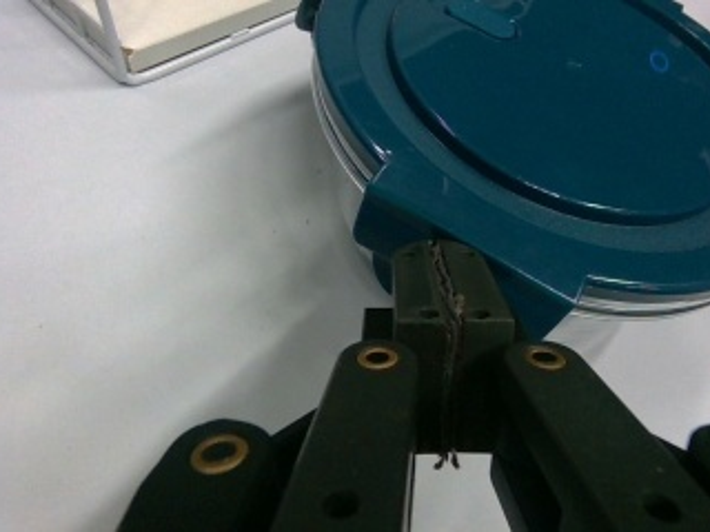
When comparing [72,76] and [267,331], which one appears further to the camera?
[72,76]

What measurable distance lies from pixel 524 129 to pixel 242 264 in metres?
0.10

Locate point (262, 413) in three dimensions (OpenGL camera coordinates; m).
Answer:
(-0.027, -0.043, -0.142)

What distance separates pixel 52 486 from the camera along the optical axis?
127mm

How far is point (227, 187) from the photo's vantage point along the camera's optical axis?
182 mm

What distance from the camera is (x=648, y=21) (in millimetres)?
156

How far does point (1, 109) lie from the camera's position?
18.6 centimetres

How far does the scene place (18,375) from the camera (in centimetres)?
14.0

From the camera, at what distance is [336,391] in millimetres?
64

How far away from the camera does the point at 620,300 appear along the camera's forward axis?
0.299ft

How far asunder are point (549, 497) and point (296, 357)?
10.1 cm

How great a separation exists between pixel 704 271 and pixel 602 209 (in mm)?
27

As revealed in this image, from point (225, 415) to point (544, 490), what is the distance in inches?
3.99

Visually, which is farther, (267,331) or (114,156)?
(114,156)

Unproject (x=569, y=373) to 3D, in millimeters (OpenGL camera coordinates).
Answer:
(30, -15, -66)

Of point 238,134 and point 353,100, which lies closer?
point 353,100

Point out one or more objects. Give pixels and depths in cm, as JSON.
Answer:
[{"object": "container", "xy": [573, 123], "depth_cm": 11.2}]

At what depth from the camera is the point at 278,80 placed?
215 mm
